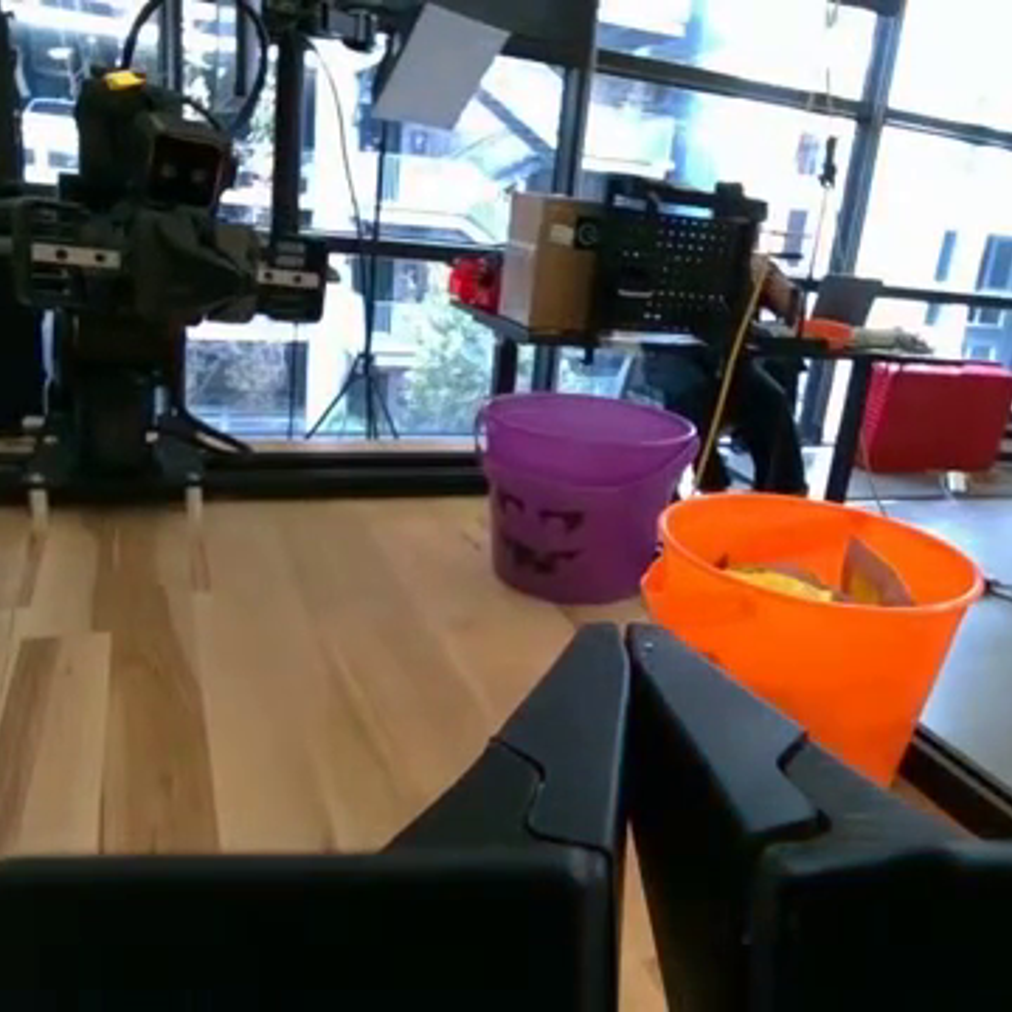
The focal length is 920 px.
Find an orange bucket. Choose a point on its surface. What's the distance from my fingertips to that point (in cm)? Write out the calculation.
Where the fingertips would meet: at (636, 661), depth ≈ 10.9 cm
Orange bucket: at (839, 662), depth ≈ 36.3 cm
Forward = object depth - fingertip depth = 36.3 - 10.9 = 25.4 cm
Right of the fingertips ≈ 10.5 cm
Down from the fingertips ≈ 4.4 cm
Straight-line distance = √(forward² + right² + down²) = √(25.4² + 10.5² + 4.4²) = 27.8 cm
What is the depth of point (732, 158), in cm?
409.1
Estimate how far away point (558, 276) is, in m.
2.442
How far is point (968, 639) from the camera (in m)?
2.762
